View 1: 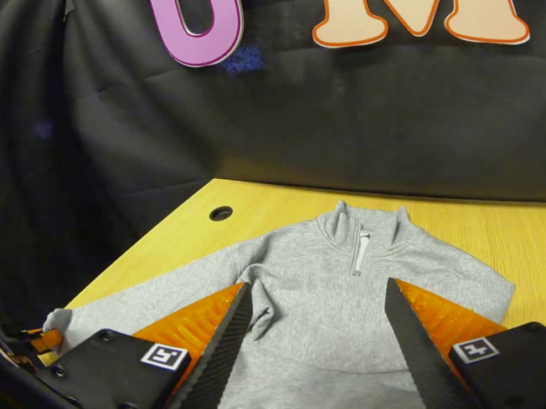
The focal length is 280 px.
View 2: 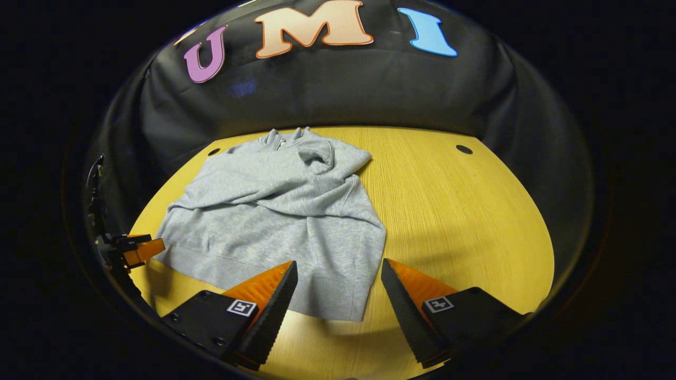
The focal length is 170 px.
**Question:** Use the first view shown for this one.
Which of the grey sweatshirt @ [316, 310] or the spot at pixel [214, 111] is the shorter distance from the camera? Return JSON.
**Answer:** {"result": "grey sweatshirt @ [316, 310]"}

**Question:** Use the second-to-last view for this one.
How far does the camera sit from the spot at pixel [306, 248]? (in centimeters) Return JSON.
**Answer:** {"result_cm": 44.7}

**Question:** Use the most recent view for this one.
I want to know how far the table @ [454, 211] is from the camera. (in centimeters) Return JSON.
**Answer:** {"result_cm": 22.4}

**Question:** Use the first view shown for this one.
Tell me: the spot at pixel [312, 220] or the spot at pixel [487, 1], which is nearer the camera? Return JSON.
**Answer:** {"result": "spot at pixel [487, 1]"}

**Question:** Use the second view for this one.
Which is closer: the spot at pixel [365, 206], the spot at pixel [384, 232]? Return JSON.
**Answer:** {"result": "spot at pixel [384, 232]"}

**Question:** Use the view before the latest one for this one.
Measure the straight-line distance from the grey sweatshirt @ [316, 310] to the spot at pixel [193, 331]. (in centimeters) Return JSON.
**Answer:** {"result_cm": 27.5}

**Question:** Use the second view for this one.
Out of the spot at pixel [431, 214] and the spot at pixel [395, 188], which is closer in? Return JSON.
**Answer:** {"result": "spot at pixel [431, 214]"}

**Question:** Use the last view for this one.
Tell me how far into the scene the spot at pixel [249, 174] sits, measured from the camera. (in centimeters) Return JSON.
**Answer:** {"result_cm": 29.9}

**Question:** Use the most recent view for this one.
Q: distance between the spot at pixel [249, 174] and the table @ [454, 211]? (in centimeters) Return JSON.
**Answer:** {"result_cm": 37.7}

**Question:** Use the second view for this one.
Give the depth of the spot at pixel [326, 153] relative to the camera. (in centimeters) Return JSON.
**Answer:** {"result_cm": 28.0}

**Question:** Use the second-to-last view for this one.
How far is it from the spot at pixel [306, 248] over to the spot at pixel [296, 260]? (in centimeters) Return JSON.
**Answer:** {"result_cm": 3.1}

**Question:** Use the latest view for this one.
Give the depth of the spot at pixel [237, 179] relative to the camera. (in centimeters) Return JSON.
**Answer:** {"result_cm": 27.5}

